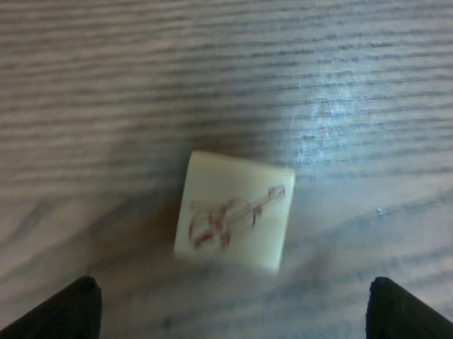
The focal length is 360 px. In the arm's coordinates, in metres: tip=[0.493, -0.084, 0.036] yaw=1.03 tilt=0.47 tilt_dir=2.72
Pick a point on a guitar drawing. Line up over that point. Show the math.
Guitar drawing: pixel (234, 227)
Going straight down, the gripper lands at: (232, 264)
Gap right in the picture ≈ 0.002 m
Gap up in the picture ≈ 0.018 m
Picture right, in the arm's axes = (cos(yaw), sin(yaw)) = (cos(1.03), sin(1.03)) = (0.515, 0.857)
Picture up, in the arm's axes = (-sin(yaw), cos(yaw)) = (-0.857, 0.515)
Move = gap right * picture right + gap up * picture up = 0.002 * (0.515, 0.857) + 0.018 * (-0.857, 0.515) = (-0.014, 0.011) m
Goal = tip + move = (0.493, -0.084) + (-0.014, 0.011) = (0.479, -0.073) m
Length of the move = sqrt((-0.014)^2 + 0.011^2) = 0.018 m
Lined up before moving (within 0.02 m)? 0.018 < 0.02, so yes
